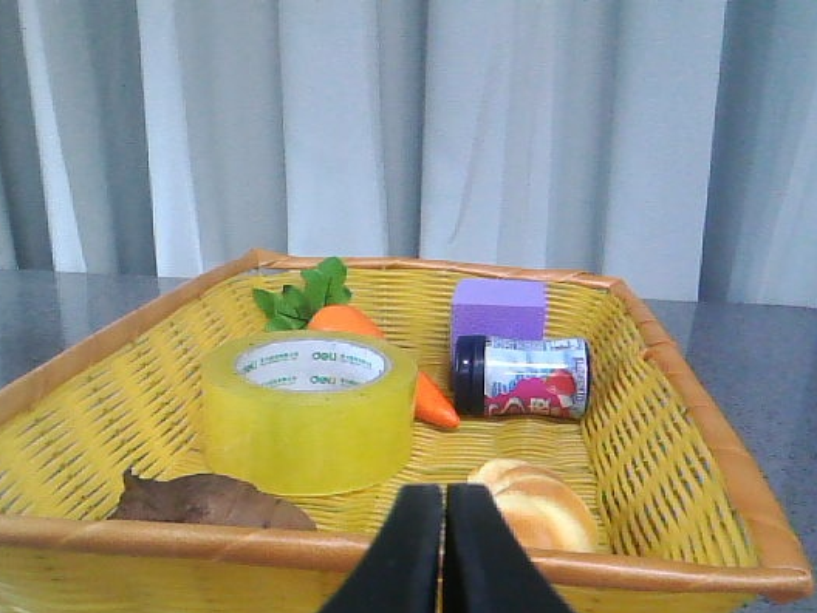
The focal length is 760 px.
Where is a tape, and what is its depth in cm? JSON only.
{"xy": [308, 410], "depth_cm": 35.0}
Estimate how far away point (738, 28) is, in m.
0.687
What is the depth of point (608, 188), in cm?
72.2
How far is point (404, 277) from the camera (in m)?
0.562
